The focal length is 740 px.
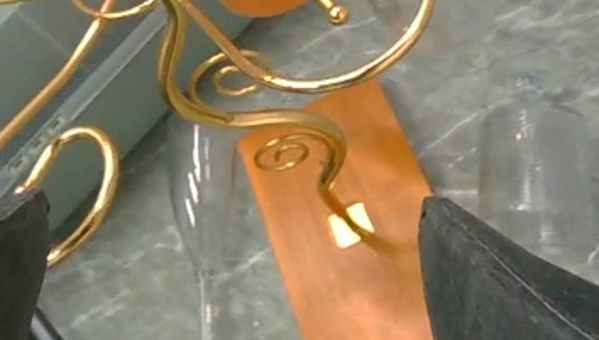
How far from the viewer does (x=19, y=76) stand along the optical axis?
50.3cm

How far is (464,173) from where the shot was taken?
52.9 cm

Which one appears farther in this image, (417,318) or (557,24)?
(557,24)

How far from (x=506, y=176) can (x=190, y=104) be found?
22.3 centimetres

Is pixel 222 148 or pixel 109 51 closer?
pixel 109 51

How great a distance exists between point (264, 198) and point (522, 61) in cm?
21.4

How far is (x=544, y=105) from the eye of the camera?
0.487 metres

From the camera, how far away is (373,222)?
0.515 m

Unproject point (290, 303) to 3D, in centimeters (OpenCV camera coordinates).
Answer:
(-0.8, 9.5, 53.7)

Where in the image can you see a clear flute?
(207,198)

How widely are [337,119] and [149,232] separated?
18.2cm

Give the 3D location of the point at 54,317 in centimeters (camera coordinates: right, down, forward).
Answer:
(-20.2, 12.1, 60.3)

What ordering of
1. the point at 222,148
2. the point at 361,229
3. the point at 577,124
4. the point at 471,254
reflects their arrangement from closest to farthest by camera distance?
the point at 471,254 < the point at 577,124 < the point at 361,229 < the point at 222,148

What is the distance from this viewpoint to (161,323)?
56.6 cm

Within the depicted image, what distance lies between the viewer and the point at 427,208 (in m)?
0.142

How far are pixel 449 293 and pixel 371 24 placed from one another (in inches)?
19.59

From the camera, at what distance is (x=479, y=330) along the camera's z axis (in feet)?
0.358

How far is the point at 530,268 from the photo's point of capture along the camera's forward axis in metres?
0.106
